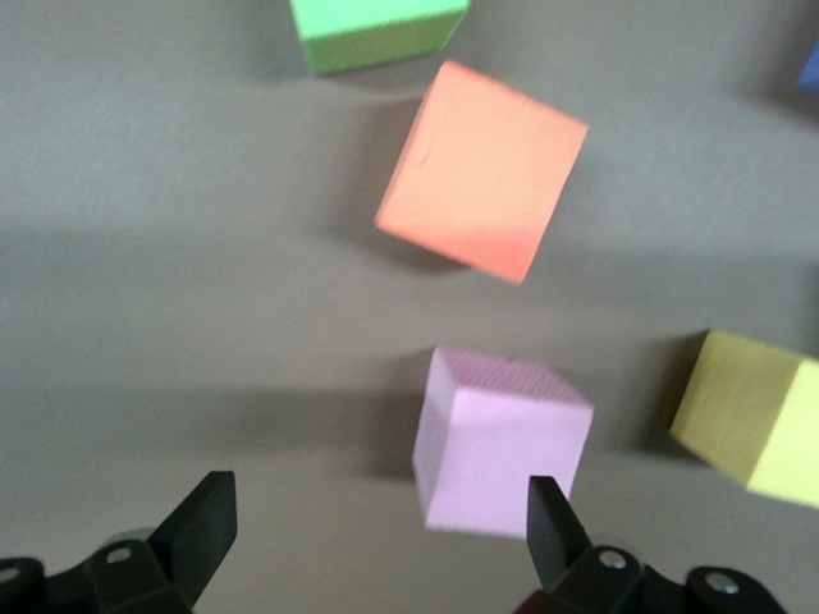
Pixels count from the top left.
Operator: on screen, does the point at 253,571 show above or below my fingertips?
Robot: below
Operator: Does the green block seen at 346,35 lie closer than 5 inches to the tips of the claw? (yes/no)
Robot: no
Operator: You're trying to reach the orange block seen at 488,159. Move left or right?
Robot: right
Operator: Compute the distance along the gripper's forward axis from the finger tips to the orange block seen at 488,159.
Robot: roughly 1.1 inches
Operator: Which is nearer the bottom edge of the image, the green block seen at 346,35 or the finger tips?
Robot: the finger tips
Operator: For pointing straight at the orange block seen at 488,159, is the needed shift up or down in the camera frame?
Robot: up
